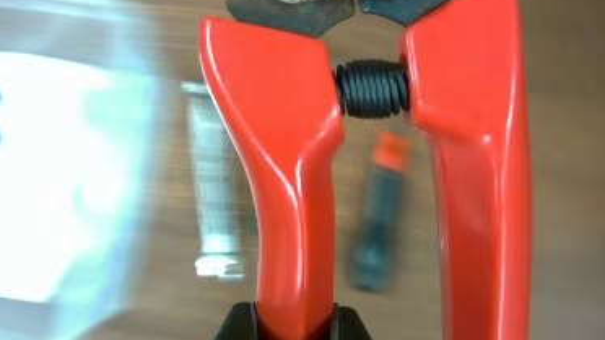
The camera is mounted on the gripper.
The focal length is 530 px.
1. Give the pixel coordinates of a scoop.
not in the image
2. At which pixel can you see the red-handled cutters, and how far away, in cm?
x=469, y=204, 9.0 cm
